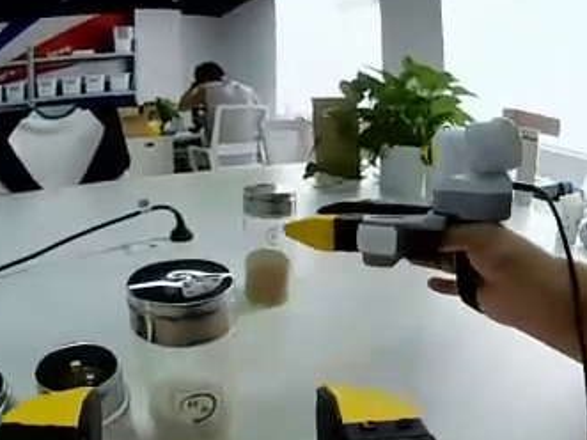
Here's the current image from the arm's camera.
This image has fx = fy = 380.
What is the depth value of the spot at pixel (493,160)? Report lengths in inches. 9.2 inches
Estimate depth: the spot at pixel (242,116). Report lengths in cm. 260.5 centimeters
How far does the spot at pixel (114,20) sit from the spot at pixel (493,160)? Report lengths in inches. 217.1 inches
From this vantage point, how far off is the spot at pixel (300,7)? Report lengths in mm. 3689 millimeters
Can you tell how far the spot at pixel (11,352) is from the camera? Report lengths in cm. 25.0 centimeters
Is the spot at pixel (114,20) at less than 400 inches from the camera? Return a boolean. true
